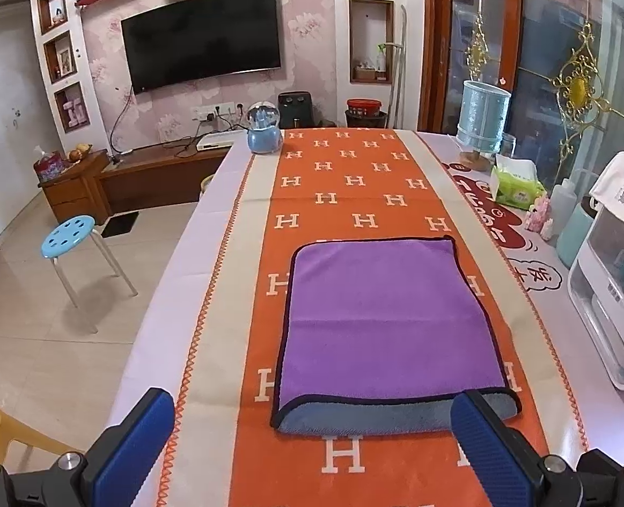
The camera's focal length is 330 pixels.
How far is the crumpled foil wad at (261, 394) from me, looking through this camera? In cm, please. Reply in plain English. I can't find the crumpled foil wad in this picture.
Is the purple towel at (386, 321) more distant from the camera than 19 centimeters? (yes/no) yes
